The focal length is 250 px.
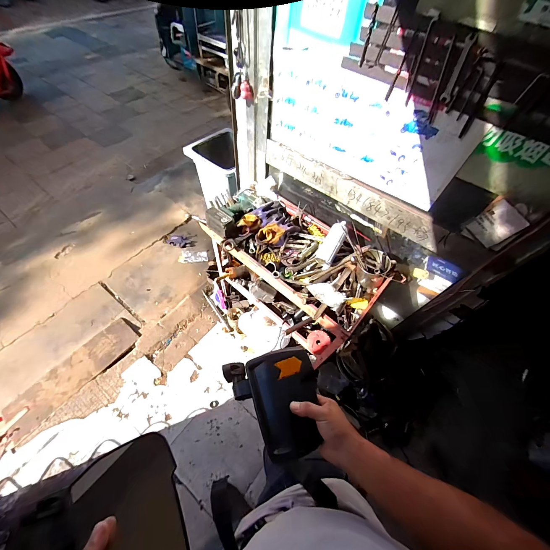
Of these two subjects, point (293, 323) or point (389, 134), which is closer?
point (389, 134)

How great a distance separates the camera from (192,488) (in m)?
1.125

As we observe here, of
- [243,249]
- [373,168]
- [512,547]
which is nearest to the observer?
[512,547]

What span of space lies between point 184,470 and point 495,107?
167.2 cm

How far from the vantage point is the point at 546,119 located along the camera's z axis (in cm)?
51.7

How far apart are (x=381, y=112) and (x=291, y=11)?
35.7 centimetres

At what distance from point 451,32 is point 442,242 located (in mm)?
534

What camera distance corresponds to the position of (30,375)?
1.372 metres

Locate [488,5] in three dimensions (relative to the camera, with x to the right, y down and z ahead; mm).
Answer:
(405, -511, 472)

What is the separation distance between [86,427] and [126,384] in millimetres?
233

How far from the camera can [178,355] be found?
56.86 inches

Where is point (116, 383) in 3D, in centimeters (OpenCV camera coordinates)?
(-85.2, 58.4, 133.7)

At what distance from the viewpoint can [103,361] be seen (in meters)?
1.410

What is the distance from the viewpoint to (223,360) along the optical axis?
4.705 feet

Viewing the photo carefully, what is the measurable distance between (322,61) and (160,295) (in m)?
1.547

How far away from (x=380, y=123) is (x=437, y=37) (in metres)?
0.198

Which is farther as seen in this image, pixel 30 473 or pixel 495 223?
pixel 30 473

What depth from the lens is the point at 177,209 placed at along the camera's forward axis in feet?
6.992

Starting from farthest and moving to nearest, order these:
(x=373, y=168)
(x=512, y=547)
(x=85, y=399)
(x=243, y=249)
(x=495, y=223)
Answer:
(x=85, y=399)
(x=243, y=249)
(x=373, y=168)
(x=495, y=223)
(x=512, y=547)

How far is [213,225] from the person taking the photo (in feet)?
3.111

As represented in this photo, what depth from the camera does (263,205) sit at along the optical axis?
1.023 metres

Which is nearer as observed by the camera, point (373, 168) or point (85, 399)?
point (373, 168)

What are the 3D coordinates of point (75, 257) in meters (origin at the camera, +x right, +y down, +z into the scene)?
(-1.530, -0.134, 1.916)
